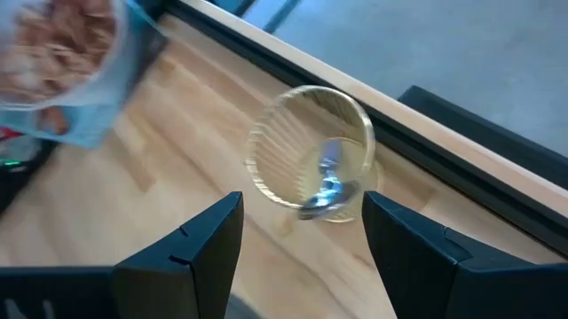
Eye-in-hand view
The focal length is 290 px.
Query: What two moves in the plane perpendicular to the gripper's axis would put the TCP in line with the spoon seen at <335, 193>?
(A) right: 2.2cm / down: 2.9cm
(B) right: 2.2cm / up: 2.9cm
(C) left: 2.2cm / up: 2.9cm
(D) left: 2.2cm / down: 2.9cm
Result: (A) right: 2.2cm / down: 2.9cm
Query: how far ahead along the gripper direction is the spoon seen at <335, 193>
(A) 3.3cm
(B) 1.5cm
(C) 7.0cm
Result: (C) 7.0cm
